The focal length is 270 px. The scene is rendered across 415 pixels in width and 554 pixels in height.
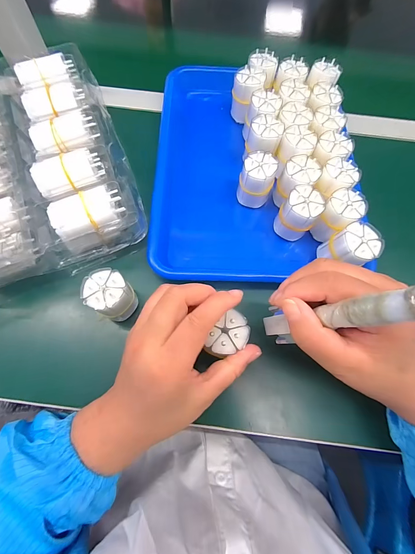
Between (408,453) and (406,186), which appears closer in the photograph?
(408,453)

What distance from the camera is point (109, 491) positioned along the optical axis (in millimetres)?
225

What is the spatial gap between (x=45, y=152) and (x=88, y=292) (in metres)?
0.166

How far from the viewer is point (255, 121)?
0.306 m

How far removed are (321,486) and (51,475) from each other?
0.365 meters

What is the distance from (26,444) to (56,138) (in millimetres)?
285

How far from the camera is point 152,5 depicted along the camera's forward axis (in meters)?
1.292

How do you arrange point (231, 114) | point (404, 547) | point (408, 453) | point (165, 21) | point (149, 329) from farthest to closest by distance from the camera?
point (165, 21) → point (404, 547) → point (231, 114) → point (408, 453) → point (149, 329)

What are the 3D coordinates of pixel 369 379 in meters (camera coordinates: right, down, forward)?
(0.105, 0.066, 0.180)

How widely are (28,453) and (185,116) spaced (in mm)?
412

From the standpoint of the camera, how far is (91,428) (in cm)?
21.9

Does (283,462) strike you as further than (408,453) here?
Yes

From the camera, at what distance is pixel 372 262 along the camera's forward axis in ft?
0.954

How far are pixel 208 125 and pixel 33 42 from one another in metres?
0.246

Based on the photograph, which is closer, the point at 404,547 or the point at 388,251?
the point at 404,547

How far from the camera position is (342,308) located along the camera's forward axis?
0.160m

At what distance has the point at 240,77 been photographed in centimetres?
32.8

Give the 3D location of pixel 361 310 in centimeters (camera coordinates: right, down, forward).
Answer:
(8.5, 1.7, 15.0)

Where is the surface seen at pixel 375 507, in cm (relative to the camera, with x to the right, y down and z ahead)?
(32.0, 43.6, 54.0)

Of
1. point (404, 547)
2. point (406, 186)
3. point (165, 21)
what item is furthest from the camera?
point (165, 21)

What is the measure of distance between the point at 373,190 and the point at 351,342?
1.026m

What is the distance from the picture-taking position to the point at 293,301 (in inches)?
7.13

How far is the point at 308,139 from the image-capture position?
0.298 meters
